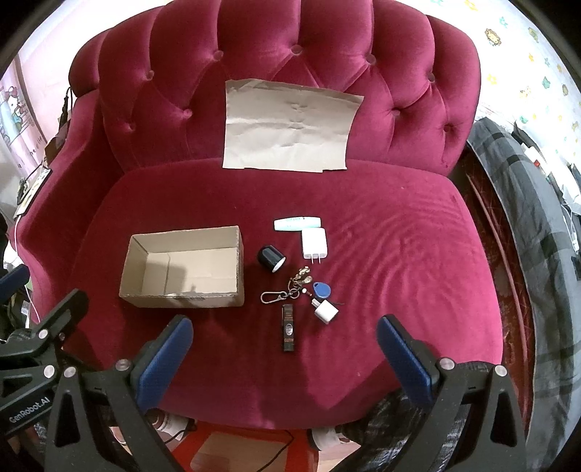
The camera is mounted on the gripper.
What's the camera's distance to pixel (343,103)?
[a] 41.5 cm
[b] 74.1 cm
a
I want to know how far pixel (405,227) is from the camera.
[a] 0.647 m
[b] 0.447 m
b
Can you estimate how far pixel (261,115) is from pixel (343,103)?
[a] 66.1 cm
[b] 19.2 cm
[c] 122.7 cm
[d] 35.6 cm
b
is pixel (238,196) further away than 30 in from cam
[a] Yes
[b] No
b
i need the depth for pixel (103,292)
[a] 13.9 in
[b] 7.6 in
a
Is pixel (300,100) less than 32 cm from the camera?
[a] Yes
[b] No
b
